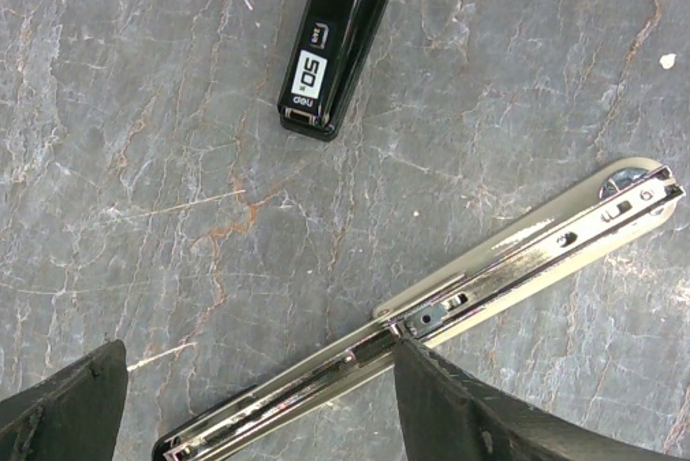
How much left-right adjustment before the fingers are lined up with the long silver metal bar (centimetres)?
Right 16.5 centimeters
Ignoring left-right and up-down, how far ahead of the fingers along the approach axis is the long silver metal bar (centimetres)?
10.0 centimeters
